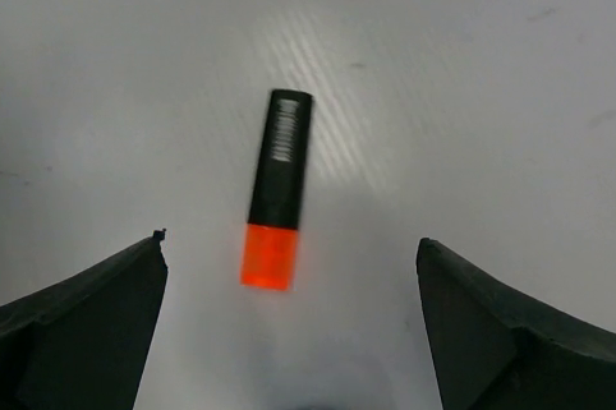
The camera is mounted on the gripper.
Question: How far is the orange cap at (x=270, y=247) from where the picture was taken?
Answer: 26 cm.

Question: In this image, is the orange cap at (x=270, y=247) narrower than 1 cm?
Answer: No.

